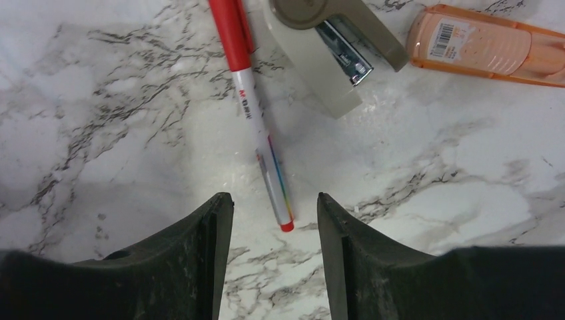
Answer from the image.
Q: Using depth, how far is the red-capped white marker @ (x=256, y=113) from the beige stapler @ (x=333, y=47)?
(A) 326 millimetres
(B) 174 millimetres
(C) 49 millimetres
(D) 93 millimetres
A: (C) 49 millimetres
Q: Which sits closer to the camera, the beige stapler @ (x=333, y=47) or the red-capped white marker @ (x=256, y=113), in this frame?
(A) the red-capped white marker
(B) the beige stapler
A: (B) the beige stapler
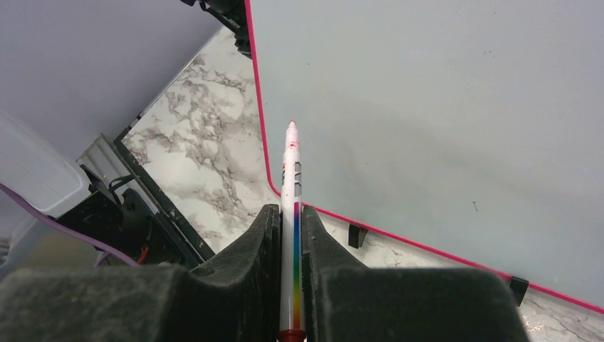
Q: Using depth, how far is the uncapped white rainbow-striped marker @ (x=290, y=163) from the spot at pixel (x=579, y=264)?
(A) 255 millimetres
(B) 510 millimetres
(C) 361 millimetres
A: (A) 255 millimetres
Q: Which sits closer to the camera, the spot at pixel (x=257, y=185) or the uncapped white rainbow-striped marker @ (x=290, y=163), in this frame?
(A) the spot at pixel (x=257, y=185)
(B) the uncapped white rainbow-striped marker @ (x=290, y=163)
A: (B) the uncapped white rainbow-striped marker @ (x=290, y=163)
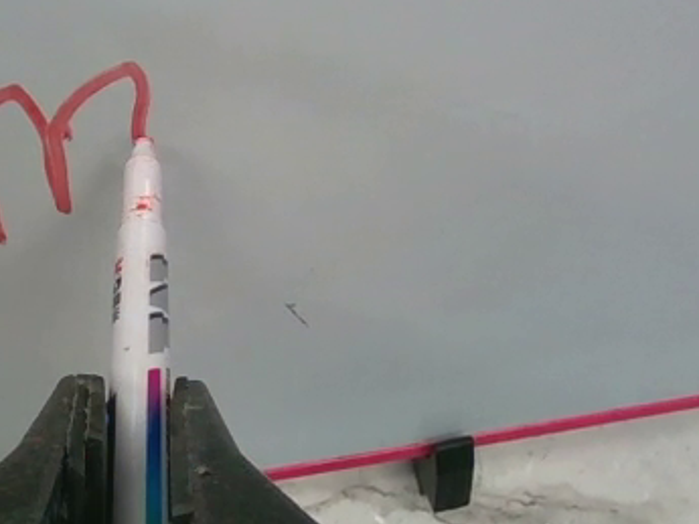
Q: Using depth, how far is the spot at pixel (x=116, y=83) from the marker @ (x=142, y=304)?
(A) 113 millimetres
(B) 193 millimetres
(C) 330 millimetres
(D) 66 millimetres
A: (D) 66 millimetres
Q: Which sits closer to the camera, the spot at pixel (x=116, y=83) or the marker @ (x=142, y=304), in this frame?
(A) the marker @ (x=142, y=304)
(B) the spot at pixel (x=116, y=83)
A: (A) the marker @ (x=142, y=304)
